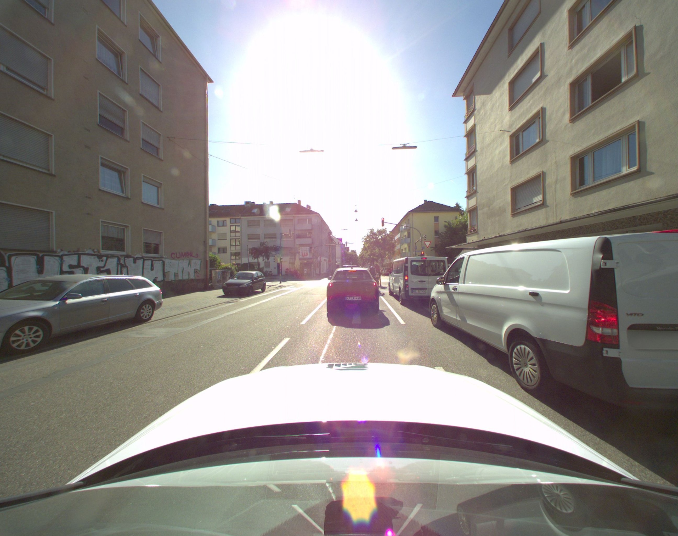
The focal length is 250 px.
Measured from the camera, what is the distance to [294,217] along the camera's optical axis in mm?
51280

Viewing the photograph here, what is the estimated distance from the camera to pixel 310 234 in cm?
5139

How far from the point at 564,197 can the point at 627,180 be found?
7.86ft

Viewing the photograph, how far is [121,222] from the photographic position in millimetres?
11851

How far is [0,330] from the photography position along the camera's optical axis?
183 inches

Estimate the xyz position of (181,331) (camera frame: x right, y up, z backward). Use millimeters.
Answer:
(-4137, -1627, -6465)

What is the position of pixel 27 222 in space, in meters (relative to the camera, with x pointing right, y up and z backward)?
(-10.67, 1.48, -8.57)

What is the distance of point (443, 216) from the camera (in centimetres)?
4955

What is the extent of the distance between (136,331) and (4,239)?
5.95 metres

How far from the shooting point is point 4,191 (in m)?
7.94

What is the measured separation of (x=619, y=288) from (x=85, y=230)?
15355 millimetres

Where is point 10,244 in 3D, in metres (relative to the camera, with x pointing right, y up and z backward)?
(-10.67, 0.70, -8.12)

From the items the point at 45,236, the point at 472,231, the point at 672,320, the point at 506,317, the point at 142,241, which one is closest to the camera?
the point at 672,320

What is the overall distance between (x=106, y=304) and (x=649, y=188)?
15037mm

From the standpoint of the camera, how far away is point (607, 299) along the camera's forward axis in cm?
229

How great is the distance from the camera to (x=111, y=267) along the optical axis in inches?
448

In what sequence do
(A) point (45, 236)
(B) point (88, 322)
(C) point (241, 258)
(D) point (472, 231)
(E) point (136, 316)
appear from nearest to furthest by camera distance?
(B) point (88, 322), (E) point (136, 316), (A) point (45, 236), (D) point (472, 231), (C) point (241, 258)

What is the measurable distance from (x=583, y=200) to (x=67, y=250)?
19233mm

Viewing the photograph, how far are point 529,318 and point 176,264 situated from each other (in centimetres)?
1761

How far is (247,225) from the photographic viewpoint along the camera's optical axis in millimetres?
52083

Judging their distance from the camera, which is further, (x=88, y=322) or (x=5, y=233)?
(x=5, y=233)

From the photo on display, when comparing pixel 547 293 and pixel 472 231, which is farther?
pixel 472 231

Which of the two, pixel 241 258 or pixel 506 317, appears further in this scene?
pixel 241 258
